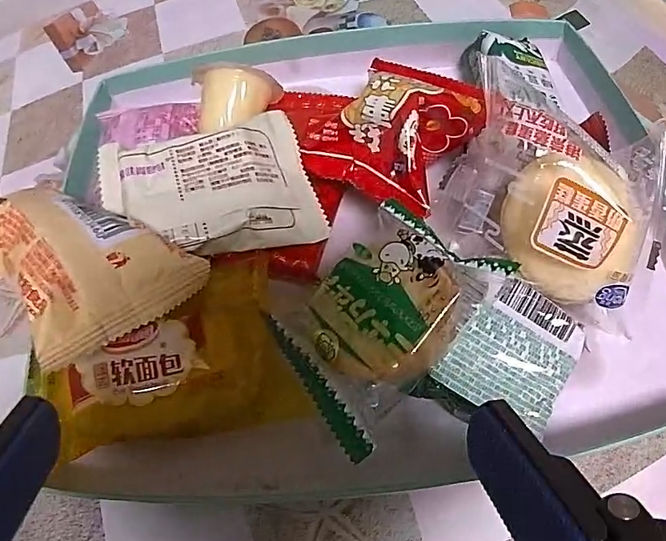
depth to pixel (548, 295): 17.5 cm
pixel of the white wrapper: (219, 190)
green cake packet (x, y): (379, 318)
small jelly cup pixel: (231, 98)
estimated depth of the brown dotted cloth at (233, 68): not found
distance from camera to the yellow soft-bread bag at (163, 382): 15.3 cm
pixel (213, 324) camera range: 16.7 cm
